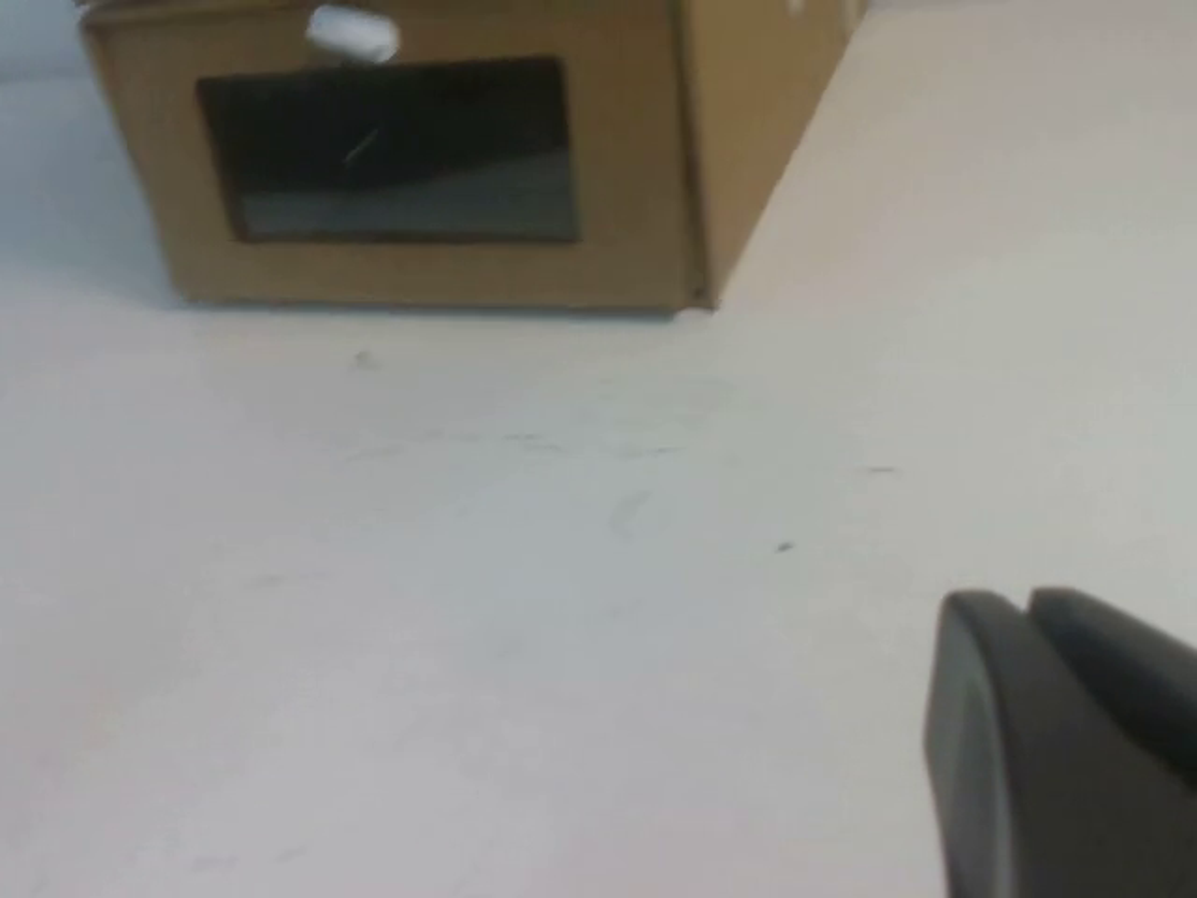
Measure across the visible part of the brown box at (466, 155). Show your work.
Real span ≈ 30.5 cm
Edge pixels: (131, 155), (790, 155)
Span in pixels = 790 − 131 = 659 px
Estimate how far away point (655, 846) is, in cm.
28.3
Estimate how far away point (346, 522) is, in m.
0.410
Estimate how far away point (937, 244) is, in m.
0.479
